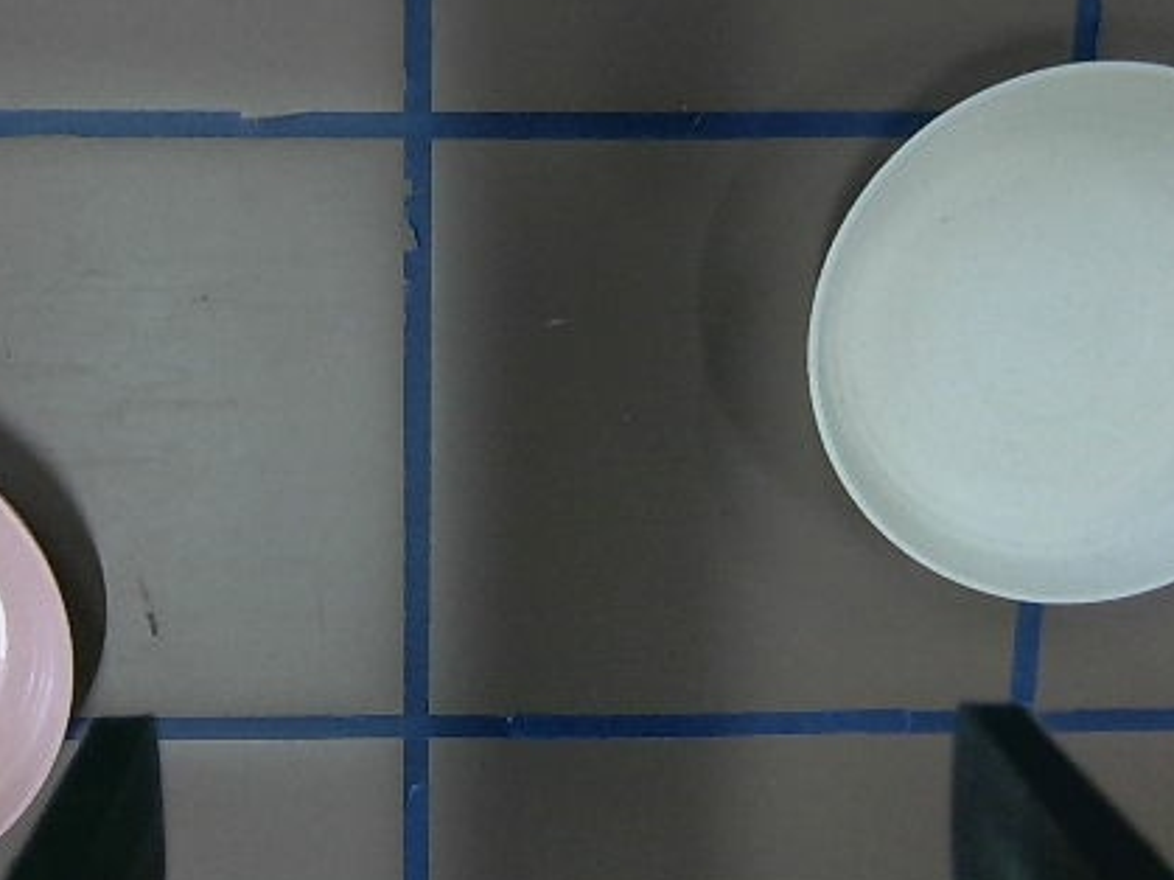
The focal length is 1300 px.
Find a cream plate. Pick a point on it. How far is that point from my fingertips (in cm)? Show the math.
Where the fingertips would meet: pixel (548, 740), depth: about 16.0 cm
Cream plate: pixel (1071, 337), depth: about 48.7 cm
Forward = object depth - fingertip depth = 48.7 - 16.0 = 32.7 cm
Right of the fingertips: about 22.2 cm
Down from the fingertips: about -3.4 cm
Straight-line distance = sqrt(forward^2 + right^2 + down^2) = sqrt(32.7^2 + 22.2^2 + (-3.4)^2) = 39.7 cm
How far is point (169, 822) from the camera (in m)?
0.526
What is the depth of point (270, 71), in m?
0.469
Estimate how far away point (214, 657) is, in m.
0.512
